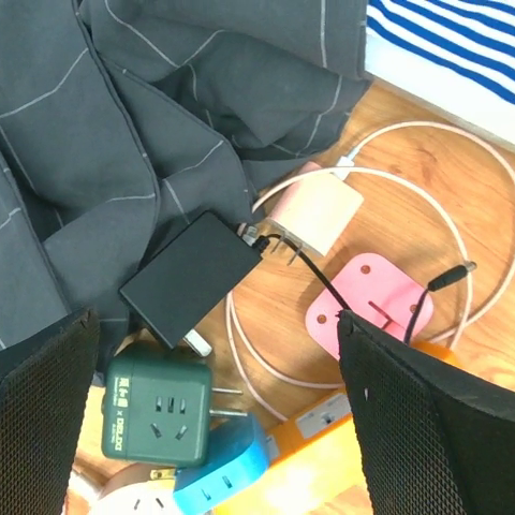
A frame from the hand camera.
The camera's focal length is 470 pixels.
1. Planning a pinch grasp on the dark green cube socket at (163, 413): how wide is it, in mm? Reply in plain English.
The dark green cube socket at (163, 413) is approximately 57 mm in width.
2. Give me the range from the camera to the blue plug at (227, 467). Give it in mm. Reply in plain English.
The distance between the lens and the blue plug at (227, 467) is 236 mm.
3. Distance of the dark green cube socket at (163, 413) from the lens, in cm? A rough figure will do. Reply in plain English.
The dark green cube socket at (163, 413) sits 24 cm from the camera.
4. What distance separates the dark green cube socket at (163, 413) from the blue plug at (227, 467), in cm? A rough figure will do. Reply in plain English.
The vector from the dark green cube socket at (163, 413) to the blue plug at (227, 467) has a length of 4 cm.
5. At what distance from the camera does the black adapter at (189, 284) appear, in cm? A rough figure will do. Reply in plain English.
The distance from the camera to the black adapter at (189, 284) is 25 cm.
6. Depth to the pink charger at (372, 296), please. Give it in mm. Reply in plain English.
From the lens, the pink charger at (372, 296) is about 272 mm away.
